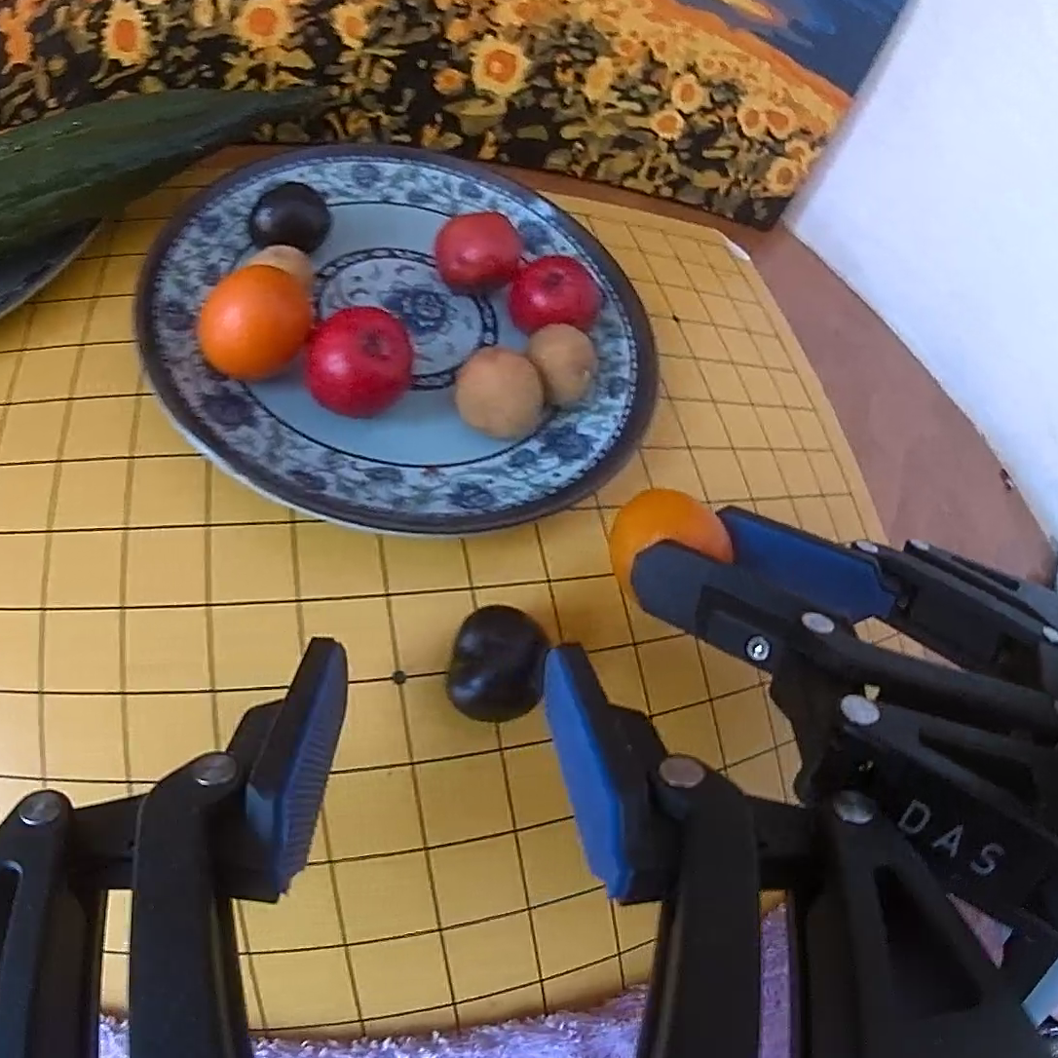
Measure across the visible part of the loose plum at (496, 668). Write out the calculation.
Actual span ≈ 2.8 cm
Edge pixels: (485, 722), (510, 606)
Apparent span = √((510 - 485)² + (722 - 606)²) = 119 px
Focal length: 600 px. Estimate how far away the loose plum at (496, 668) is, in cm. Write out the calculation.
Depth = focal length · actual span / apparent span = 600 · 2.8 / 119 = 14.1 cm
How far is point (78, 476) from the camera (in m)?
0.148
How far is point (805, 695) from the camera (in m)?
0.089
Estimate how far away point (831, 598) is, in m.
0.131
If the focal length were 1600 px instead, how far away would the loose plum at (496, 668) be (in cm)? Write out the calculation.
Depth = focal length · actual span / apparent span = 1600 · 2.8 / 119 = 37.6 cm
